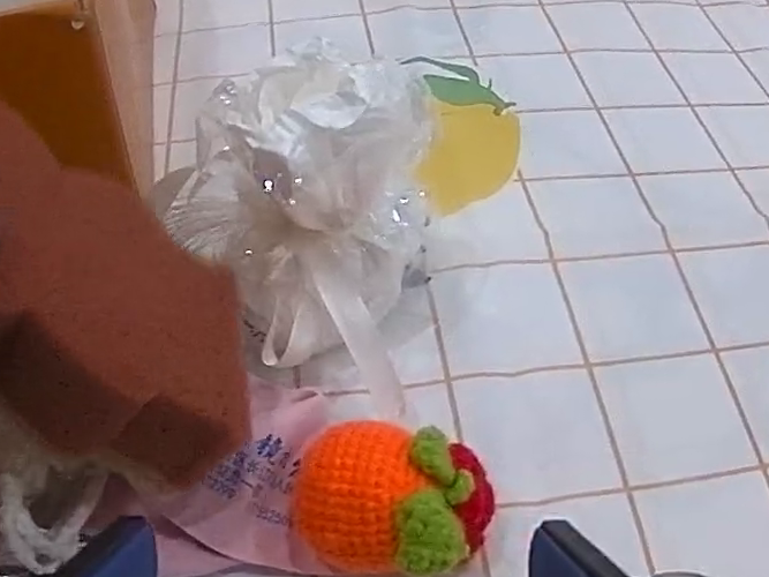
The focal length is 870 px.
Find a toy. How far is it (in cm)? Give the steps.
Position in the image: (387, 497)
Endpoints: (294, 493), (494, 504)
Size in the image = √((494 − 294)² + (504 − 493)²) = 200 px
Physical size ≈ 5.1 cm
Distance from the camera = focal length × physical size ÷ size in the image = 870 × 5.1 ÷ 200 = 22.2 cm
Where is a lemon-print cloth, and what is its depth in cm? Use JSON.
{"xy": [752, 309], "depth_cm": 28.9}
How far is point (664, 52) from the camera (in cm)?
39.7
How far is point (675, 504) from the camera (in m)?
0.242
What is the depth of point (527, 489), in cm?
24.8
